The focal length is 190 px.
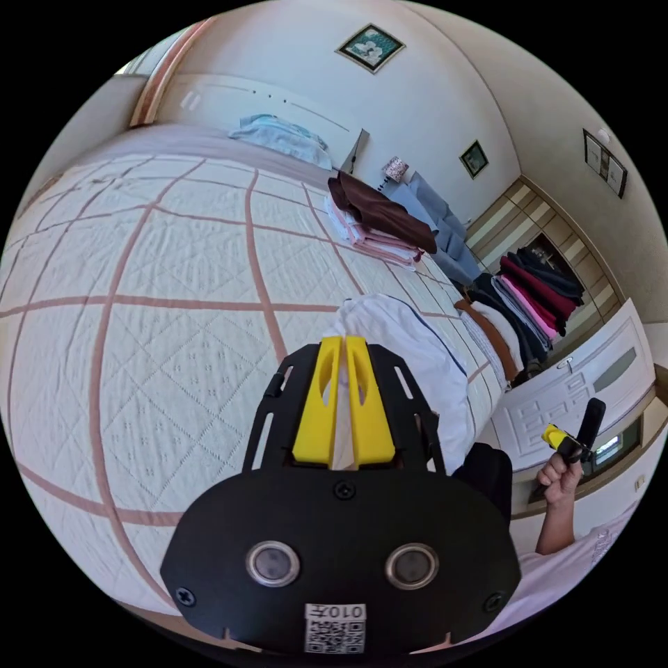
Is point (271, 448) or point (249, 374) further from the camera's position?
point (249, 374)

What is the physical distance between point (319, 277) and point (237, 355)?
182 mm

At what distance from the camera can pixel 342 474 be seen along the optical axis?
50 millimetres

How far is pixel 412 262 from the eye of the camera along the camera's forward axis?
23.49 inches

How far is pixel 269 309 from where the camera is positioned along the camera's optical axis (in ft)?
0.694

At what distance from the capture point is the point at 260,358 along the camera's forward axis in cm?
17.6

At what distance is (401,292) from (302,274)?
0.851ft

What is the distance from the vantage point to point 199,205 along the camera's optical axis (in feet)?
0.801

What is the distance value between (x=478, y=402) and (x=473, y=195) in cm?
363.2

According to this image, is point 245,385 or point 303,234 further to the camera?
point 303,234

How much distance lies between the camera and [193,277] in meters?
0.178

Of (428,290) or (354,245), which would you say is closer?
(354,245)

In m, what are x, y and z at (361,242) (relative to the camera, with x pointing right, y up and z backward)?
(0.061, 0.239, -0.436)

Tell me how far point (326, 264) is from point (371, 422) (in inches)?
12.18

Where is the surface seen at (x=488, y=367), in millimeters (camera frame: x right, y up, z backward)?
(514, -87, -541)

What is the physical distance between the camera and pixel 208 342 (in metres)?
0.156

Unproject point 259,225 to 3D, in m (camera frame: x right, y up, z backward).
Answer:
(-0.137, 0.207, -0.296)

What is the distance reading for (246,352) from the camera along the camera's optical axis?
171 millimetres

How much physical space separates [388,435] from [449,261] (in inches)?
107.94

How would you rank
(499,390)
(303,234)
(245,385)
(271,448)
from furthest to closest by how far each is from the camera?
(499,390) → (303,234) → (245,385) → (271,448)

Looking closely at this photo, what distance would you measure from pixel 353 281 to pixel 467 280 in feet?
10.630

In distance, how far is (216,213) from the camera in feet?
0.836

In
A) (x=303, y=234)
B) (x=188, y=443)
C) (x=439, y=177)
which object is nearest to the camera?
(x=188, y=443)
